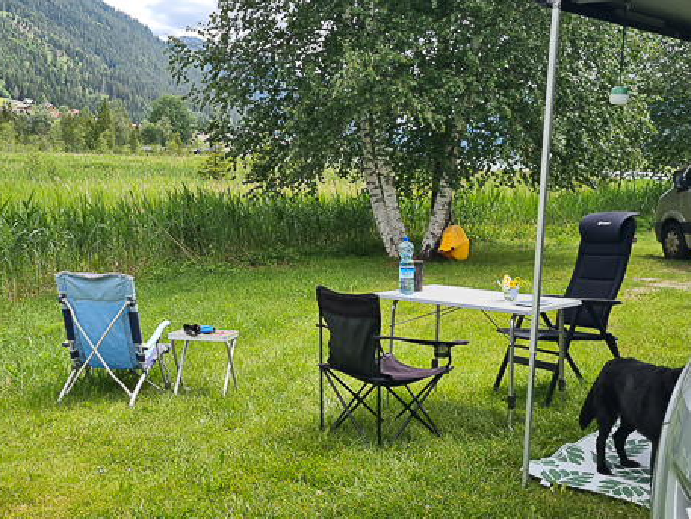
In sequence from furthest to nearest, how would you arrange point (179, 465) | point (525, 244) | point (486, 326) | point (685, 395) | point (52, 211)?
point (525, 244) → point (52, 211) → point (486, 326) → point (179, 465) → point (685, 395)

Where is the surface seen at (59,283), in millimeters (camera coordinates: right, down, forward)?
(-2190, 186, 5251)

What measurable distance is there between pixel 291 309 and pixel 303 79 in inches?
187

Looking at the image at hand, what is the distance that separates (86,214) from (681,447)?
957cm

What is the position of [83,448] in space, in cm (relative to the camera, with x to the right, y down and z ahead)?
(-161, 116, 423)

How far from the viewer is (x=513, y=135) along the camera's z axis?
11.1 metres

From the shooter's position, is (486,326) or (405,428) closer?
(405,428)

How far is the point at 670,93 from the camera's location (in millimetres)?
18411

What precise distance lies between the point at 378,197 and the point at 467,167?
1541 mm

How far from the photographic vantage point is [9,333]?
6789 millimetres

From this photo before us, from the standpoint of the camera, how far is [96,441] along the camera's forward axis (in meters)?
4.35

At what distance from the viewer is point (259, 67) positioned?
38.8ft

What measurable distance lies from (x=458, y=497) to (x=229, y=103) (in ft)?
32.0

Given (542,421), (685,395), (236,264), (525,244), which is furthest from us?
(525,244)

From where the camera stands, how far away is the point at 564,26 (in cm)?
1077

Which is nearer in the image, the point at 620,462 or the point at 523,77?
the point at 620,462

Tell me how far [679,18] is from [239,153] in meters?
8.73

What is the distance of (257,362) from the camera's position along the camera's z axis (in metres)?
6.08

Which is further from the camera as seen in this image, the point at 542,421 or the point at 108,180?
the point at 108,180

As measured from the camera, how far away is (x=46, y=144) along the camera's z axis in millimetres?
57558

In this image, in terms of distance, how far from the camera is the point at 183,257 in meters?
11.3

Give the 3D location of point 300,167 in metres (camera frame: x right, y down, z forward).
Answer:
(-0.76, -1.52, 11.68)

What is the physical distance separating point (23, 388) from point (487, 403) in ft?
11.4
